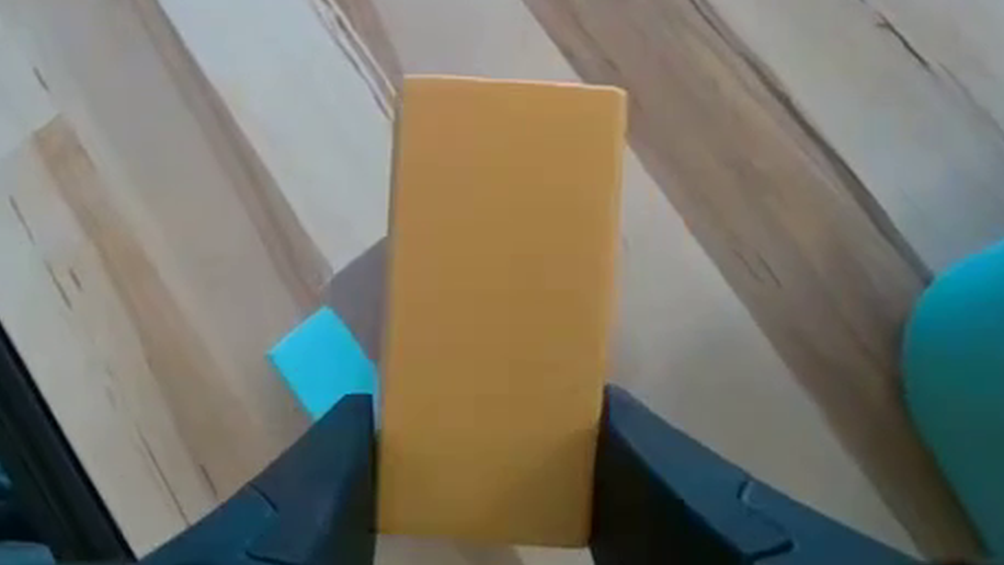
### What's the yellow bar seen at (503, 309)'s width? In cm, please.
2.9

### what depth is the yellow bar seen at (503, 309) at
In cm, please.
9.3

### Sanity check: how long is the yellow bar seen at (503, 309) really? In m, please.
0.060

